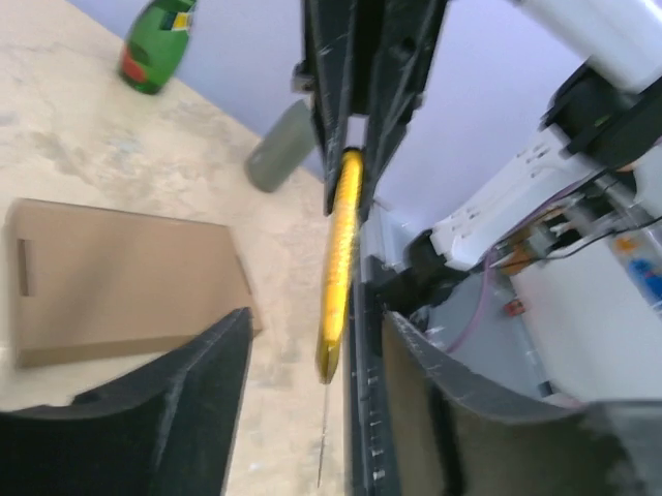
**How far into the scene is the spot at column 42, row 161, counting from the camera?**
Somewhere near 392 millimeters.

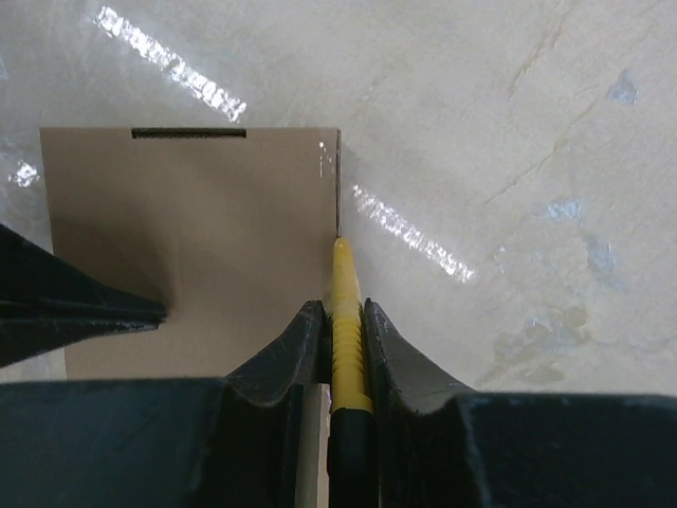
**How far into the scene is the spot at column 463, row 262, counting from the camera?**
Somewhere near 232 millimeters.

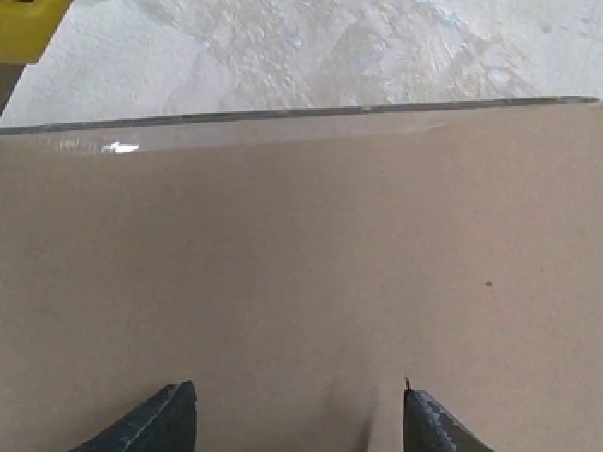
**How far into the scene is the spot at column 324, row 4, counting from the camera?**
Somewhere near 245 millimeters.

